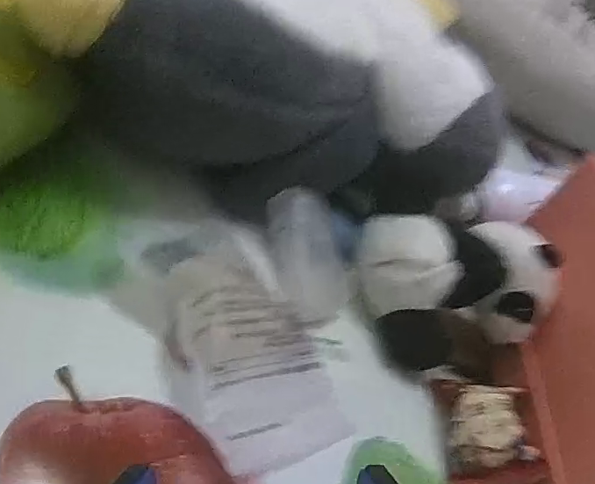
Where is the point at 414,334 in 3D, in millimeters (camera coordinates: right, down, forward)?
(58, 45, 321)

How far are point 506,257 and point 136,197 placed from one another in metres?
0.184

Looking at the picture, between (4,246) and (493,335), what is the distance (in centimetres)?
24.2

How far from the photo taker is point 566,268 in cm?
34.7

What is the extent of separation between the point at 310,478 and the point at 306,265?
0.107m

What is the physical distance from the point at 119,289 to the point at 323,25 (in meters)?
0.156

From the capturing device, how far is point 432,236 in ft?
1.071

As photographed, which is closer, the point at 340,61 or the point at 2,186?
the point at 2,186

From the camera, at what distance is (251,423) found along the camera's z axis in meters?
0.236

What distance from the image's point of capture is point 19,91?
23.7 cm

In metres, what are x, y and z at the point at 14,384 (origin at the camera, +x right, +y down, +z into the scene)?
(-0.096, 0.046, 0.204)

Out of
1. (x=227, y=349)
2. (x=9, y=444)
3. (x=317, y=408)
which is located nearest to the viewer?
(x=9, y=444)

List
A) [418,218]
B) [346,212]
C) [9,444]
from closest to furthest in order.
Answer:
[9,444], [418,218], [346,212]

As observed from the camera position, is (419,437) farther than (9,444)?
Yes

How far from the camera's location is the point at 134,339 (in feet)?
0.808

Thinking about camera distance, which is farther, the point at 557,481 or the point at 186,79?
the point at 557,481

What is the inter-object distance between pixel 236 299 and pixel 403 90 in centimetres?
16.3

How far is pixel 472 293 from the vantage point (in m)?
0.327

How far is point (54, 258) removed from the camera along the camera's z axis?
0.824 ft

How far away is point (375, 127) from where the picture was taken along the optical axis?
1.151 feet

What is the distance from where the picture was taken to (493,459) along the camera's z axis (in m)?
0.284

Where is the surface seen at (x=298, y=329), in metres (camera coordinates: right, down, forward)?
(0.001, 0.040, 0.301)

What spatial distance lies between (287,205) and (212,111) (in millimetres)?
76
